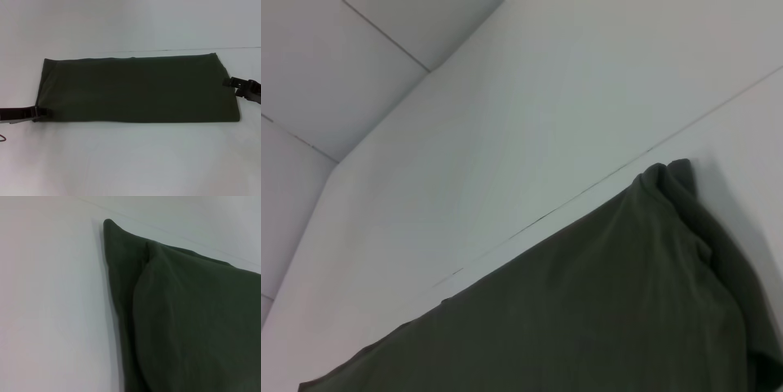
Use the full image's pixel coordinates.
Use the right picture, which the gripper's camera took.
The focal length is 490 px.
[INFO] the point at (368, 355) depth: 52.6 cm
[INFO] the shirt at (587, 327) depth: 31.2 cm
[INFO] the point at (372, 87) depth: 105.7 cm
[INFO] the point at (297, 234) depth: 107.8 cm
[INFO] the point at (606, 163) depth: 39.3 cm
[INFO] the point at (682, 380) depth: 24.1 cm
